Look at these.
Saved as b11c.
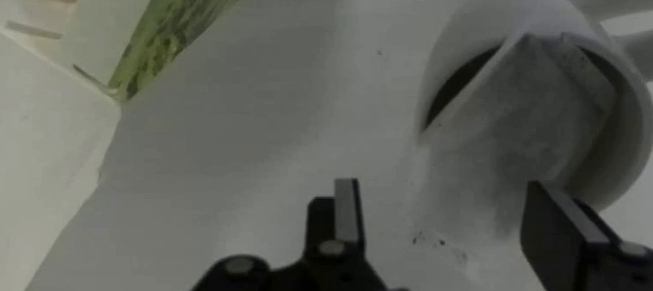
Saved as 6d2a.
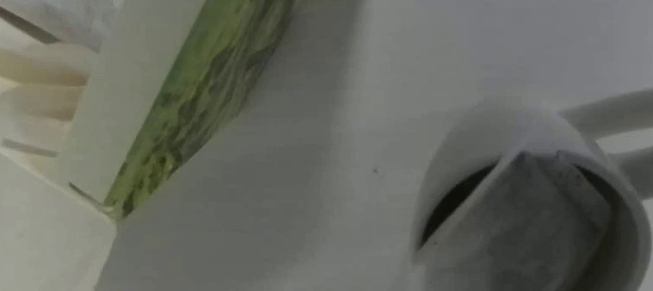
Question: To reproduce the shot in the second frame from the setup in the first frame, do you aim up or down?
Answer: up

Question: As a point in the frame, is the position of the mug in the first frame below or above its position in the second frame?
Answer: above

